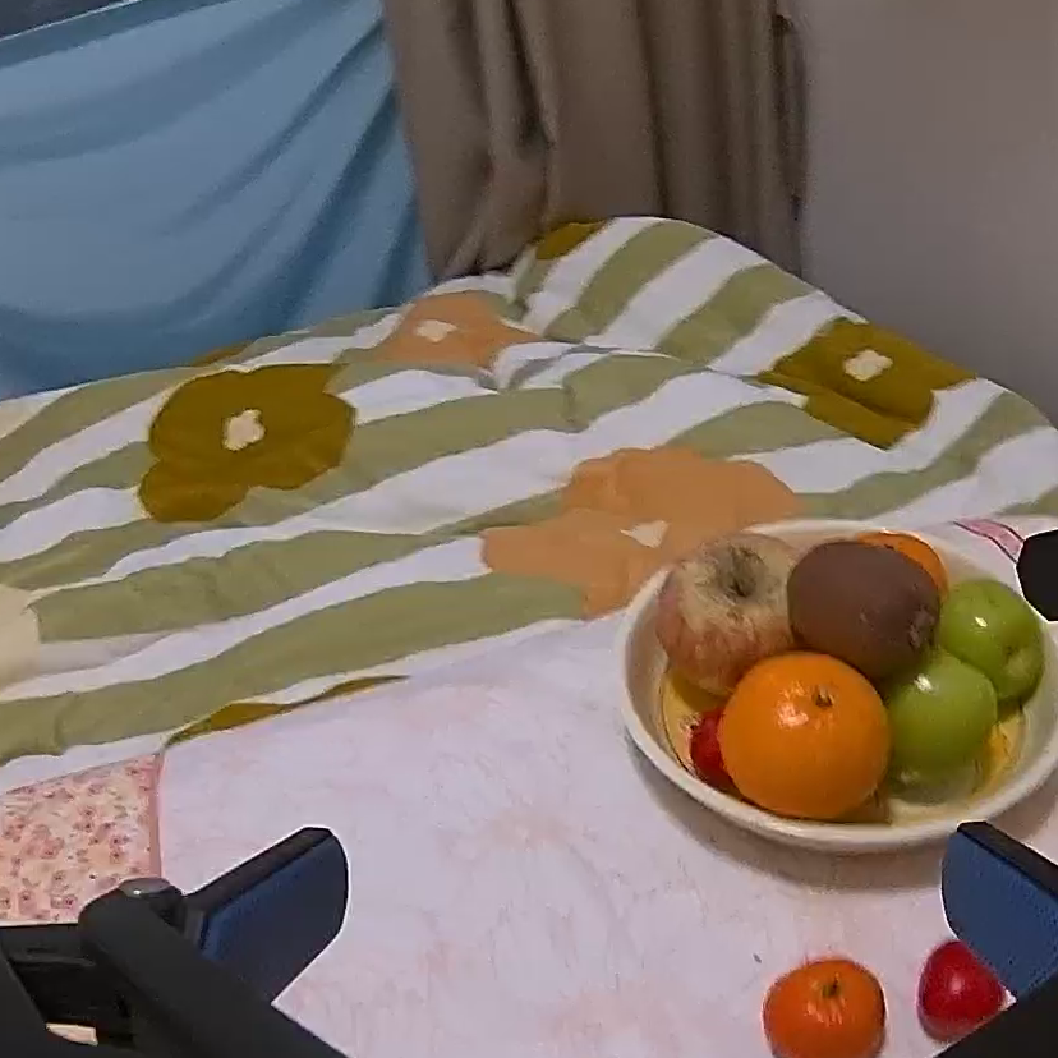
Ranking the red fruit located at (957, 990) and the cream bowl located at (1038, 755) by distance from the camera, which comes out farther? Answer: cream bowl
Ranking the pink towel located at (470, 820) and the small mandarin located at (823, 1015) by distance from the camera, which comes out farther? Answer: pink towel
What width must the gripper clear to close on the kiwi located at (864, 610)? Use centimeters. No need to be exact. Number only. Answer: 6
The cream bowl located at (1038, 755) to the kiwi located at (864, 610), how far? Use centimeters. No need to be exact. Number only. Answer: 9
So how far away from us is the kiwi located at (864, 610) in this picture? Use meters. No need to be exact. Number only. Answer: 0.34
